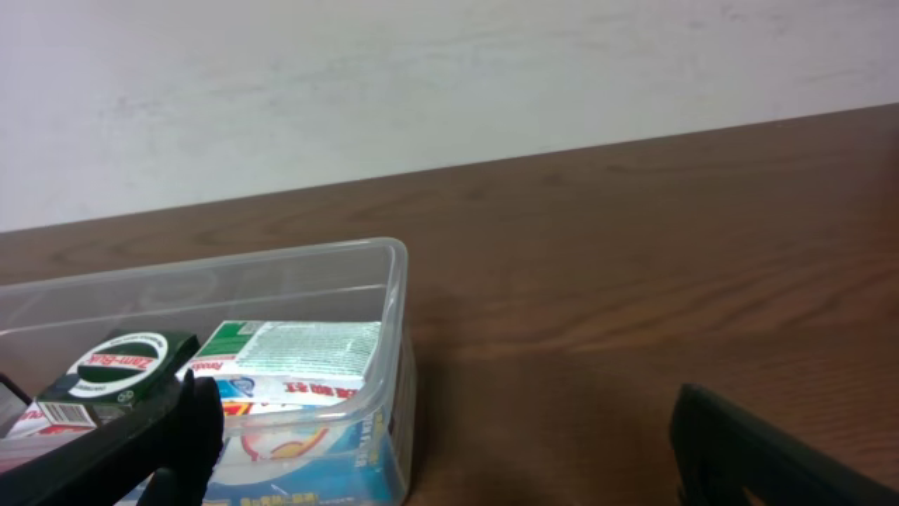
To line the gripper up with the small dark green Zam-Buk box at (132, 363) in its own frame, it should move 7.8 inches to the left and 4.4 inches down.
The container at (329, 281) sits 8.8 inches from the gripper's fingertips.
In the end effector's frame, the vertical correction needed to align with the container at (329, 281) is 2.9 inches down.
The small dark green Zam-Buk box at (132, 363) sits 10.8 inches from the gripper's fingertips.
